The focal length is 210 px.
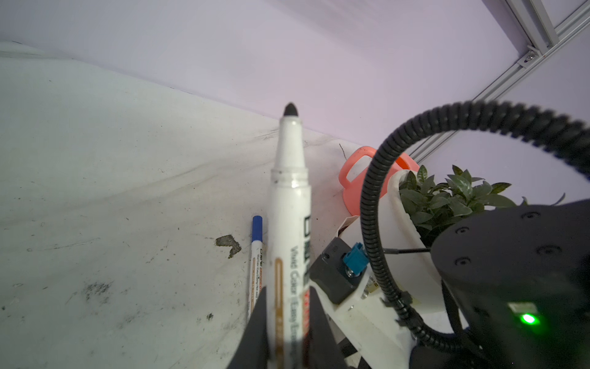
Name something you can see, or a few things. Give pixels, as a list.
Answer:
- black-nibbed pen (289, 204)

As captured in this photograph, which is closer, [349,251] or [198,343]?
[349,251]

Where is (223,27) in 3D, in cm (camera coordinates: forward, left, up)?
(32.0, 10.2, 22.2)

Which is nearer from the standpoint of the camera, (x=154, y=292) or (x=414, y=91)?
(x=154, y=292)

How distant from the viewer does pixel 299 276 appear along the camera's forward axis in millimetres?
58

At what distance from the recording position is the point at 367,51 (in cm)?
39.7

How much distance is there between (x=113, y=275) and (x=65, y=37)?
31.8 cm

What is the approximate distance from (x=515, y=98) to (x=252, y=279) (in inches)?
28.13

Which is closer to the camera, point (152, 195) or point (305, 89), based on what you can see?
point (152, 195)

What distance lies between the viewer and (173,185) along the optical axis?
26.7cm

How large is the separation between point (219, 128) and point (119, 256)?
23.0 centimetres

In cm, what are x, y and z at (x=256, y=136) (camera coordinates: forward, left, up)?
(40.0, 6.5, 8.0)

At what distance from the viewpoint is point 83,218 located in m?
0.20

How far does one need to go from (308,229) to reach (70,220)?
257 millimetres

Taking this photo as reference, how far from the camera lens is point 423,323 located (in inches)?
5.15

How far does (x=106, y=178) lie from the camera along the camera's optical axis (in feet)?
0.77

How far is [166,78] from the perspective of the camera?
13.91 inches

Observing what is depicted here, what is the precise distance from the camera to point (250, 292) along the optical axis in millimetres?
229
